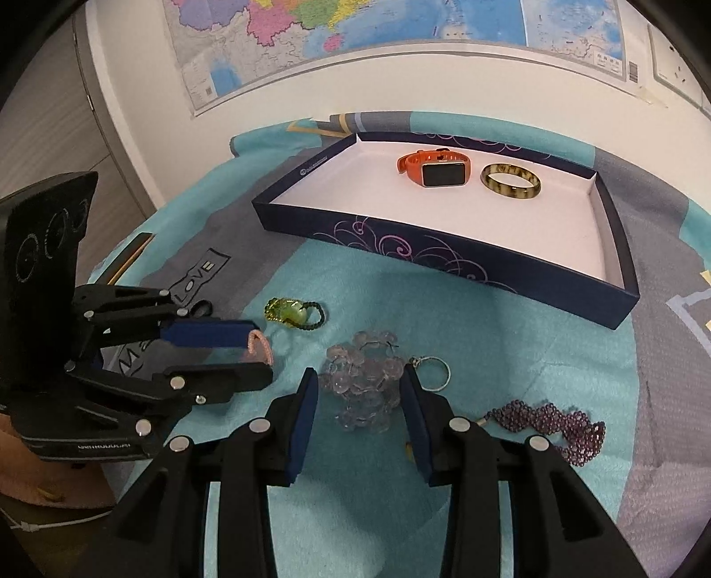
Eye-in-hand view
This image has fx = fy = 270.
<question>Tell me the distance between the camera and the dark tray located at column 445, row 262. Roughly is fine.</question>
<answer>0.16 m.</answer>
<question>How do the spot at pixel column 436, row 249 and the orange watch located at column 433, row 169 compare, which is closer to the camera?</question>
<answer>The spot at pixel column 436, row 249.</answer>
<question>what depth is the spot at pixel column 405, row 314 at
Roughly is fine.</question>
<answer>0.15 m.</answer>
<question>Estimate the true distance between the dark tray located at column 445, row 262 and the orange watch located at column 433, row 169. Roughly is fine.</question>
<answer>0.11 m.</answer>
<question>depth check: the spot at pixel column 268, row 384 vs the spot at pixel column 269, row 125, which is farther</question>
<answer>The spot at pixel column 269, row 125.</answer>
